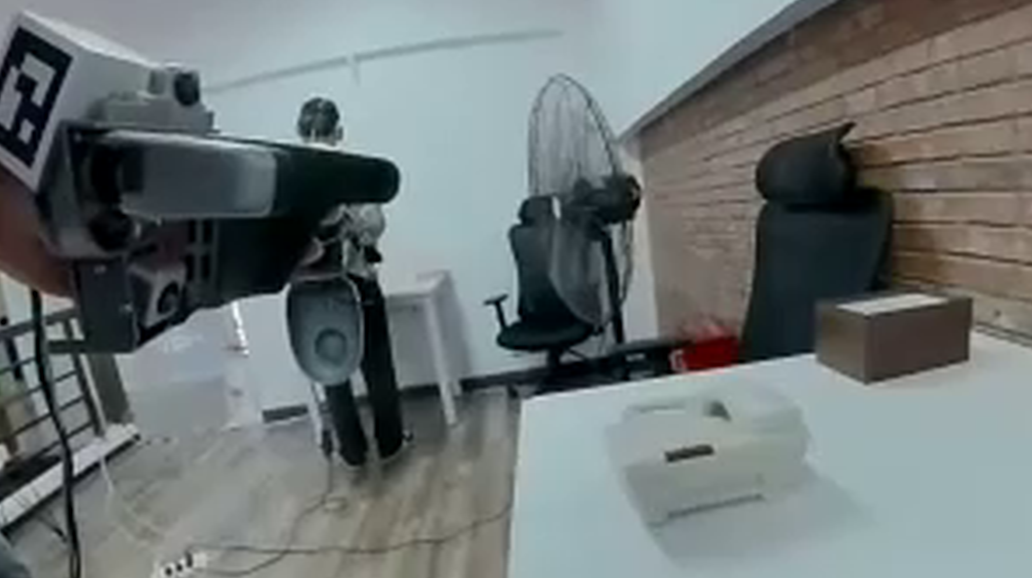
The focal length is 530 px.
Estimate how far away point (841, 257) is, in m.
1.074
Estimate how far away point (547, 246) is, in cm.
179.3
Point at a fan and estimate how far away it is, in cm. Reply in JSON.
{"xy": [578, 173], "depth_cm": 165.9}
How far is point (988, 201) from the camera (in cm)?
78.2
